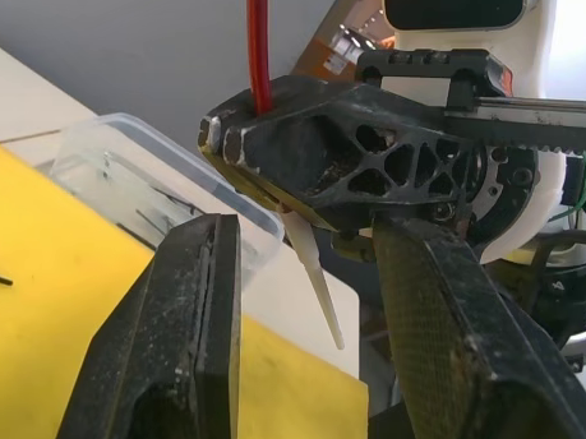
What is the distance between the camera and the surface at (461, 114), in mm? Around 118 mm.
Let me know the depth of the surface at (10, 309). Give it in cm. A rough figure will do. 25 cm from the camera.
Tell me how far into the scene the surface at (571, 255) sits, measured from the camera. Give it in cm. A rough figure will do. I'd estimate 26 cm.
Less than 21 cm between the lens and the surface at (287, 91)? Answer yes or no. Yes.
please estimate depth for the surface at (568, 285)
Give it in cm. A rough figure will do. The camera is 27 cm from the surface at (568, 285).
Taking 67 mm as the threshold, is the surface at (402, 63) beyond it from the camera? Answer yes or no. Yes.
